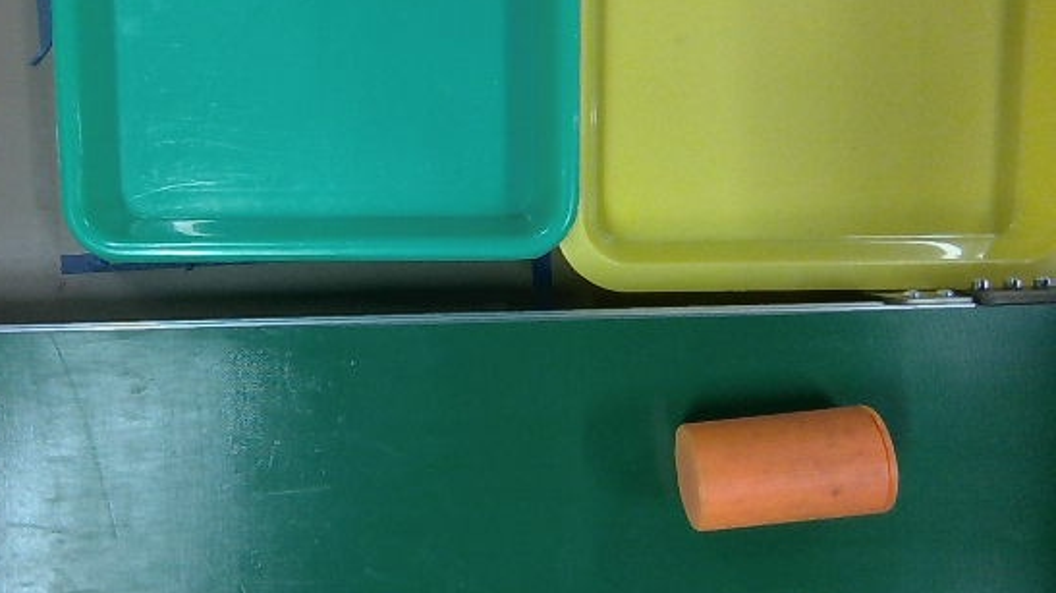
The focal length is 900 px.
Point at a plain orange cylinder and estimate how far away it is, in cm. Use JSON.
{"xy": [805, 464], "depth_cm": 38.3}
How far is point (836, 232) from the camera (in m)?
0.463
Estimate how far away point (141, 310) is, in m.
0.471
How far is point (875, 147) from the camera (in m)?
0.457
